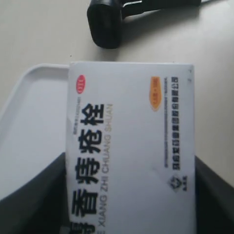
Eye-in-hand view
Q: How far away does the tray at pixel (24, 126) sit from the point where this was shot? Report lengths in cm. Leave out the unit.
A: 30
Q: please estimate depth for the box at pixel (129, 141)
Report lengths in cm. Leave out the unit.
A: 9
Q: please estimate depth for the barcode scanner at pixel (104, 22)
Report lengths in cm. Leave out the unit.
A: 30
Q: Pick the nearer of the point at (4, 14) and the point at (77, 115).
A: point at (77, 115)
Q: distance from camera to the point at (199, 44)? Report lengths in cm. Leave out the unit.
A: 30
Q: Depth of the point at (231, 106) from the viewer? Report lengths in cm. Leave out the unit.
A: 25
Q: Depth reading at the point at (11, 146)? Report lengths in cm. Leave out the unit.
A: 29
